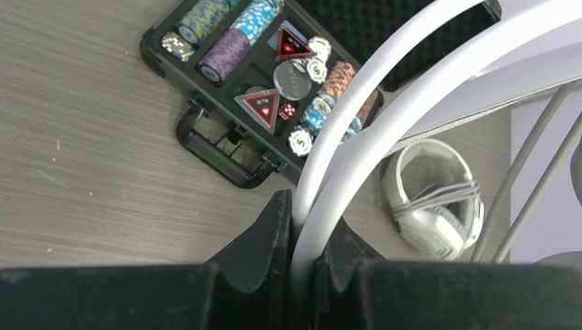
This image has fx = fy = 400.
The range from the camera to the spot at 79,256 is 467 millimetres.
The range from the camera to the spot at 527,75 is 112 millimetres.
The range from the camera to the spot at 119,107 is 511 millimetres.
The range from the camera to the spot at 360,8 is 588 millimetres.
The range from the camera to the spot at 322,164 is 107 millimetres.
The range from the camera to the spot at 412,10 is 557 millimetres.
